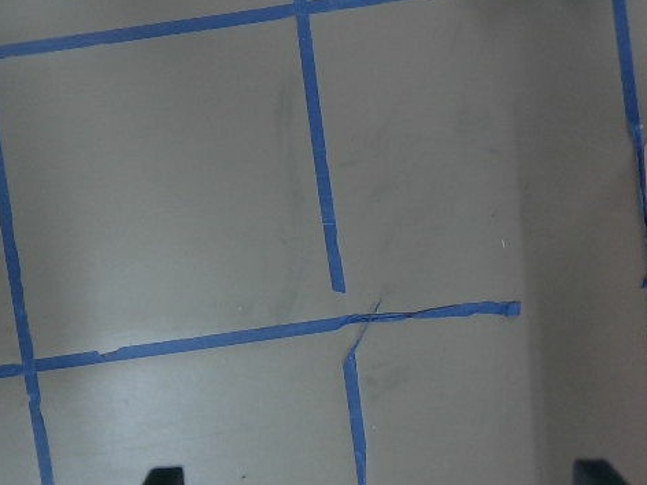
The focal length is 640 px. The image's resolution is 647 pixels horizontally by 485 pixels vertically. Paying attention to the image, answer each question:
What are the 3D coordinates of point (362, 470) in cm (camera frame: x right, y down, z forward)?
(3.0, 17.5, 48.7)

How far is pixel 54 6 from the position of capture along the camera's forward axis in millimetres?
477

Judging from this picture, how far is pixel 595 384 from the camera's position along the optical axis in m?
0.483

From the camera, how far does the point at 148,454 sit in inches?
19.20

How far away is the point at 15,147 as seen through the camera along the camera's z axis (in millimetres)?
480

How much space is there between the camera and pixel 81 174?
0.481 metres

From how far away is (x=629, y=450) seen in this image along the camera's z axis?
1.590 ft

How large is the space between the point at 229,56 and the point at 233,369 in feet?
0.773

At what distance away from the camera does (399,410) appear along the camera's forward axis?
48.5 centimetres

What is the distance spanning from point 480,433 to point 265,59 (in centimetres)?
32.7

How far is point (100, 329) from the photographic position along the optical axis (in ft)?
1.590

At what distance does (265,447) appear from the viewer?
487 millimetres

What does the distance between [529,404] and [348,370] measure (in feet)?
0.462

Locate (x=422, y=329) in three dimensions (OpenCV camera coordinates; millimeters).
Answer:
(76, 66, 483)

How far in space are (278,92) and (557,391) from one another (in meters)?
0.310

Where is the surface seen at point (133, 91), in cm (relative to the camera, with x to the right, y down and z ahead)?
(-14.2, -11.3, 47.8)

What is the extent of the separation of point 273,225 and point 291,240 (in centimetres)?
1.8

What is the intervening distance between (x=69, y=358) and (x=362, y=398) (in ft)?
0.741
